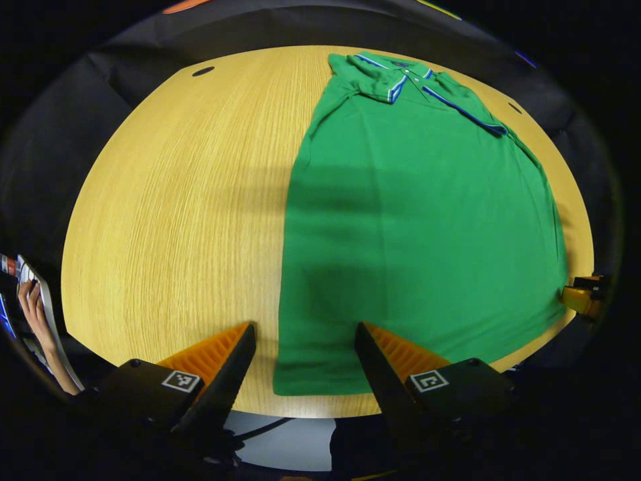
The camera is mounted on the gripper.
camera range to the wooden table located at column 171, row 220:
0.181 meters.
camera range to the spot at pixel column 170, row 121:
0.220 meters.
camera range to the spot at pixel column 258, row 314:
0.164 meters.
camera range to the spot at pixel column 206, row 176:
0.192 meters.
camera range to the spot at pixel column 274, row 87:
0.229 meters.
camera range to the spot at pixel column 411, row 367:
0.089 meters.
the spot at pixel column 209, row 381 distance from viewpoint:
0.073 meters.
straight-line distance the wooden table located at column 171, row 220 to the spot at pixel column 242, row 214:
0.082 meters.
